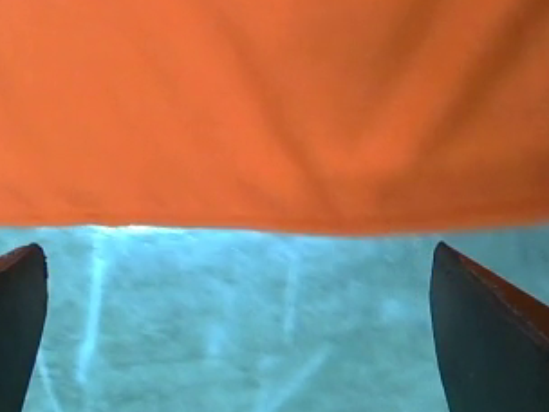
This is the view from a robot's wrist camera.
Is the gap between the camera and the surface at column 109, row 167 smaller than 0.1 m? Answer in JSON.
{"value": false}
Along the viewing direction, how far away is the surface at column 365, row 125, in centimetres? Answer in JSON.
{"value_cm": 21.8}
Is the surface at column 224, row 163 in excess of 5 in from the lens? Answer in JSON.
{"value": true}
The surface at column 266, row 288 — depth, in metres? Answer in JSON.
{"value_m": 0.248}
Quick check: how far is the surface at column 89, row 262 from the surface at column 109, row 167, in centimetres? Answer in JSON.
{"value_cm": 4.1}
